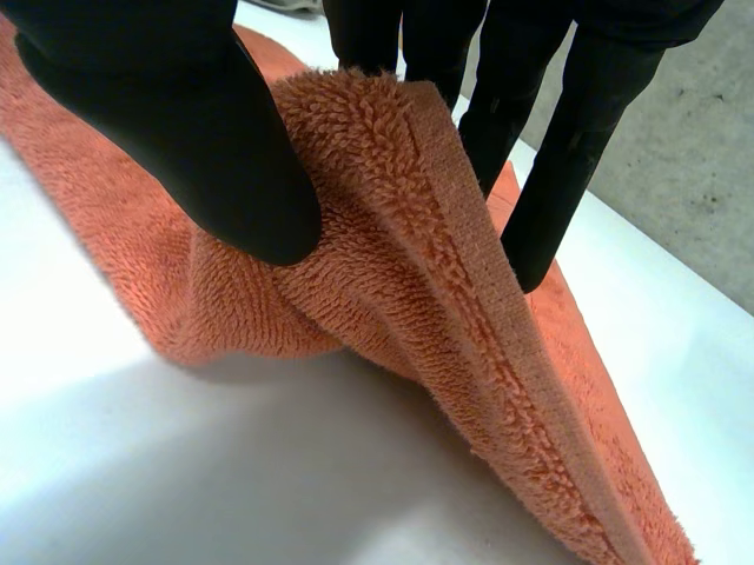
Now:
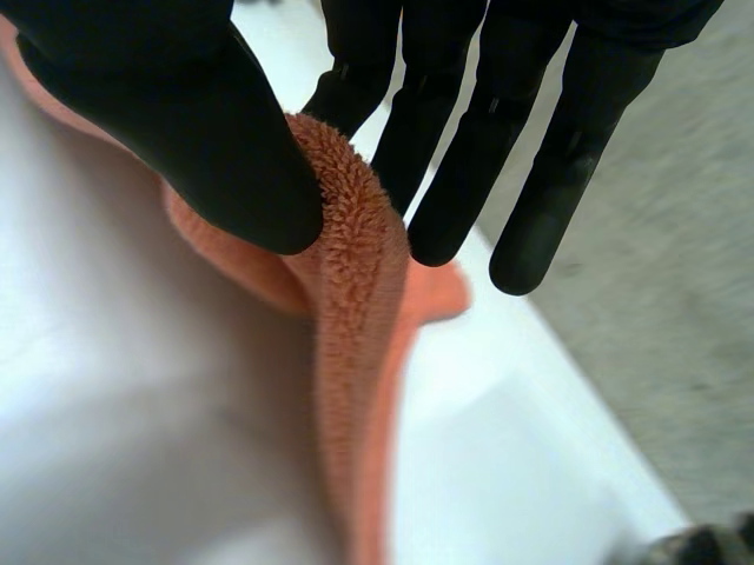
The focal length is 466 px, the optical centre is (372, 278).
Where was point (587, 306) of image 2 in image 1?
[744, 241]
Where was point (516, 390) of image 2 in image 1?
[712, 339]
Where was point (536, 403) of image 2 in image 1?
[737, 350]
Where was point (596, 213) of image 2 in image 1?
[732, 137]
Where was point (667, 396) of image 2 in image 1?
out of view
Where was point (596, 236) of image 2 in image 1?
[738, 161]
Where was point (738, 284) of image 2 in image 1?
out of view
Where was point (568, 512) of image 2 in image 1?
out of view
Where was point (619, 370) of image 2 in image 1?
out of view
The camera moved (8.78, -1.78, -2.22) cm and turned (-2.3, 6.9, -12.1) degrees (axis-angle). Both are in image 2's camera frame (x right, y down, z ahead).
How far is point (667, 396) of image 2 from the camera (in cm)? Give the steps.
In image 1: out of view, so can't triangulate
Estimated depth ~ 56.3 cm
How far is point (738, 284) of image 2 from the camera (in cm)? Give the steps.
In image 1: out of view, so can't triangulate
Estimated depth ~ 51.7 cm
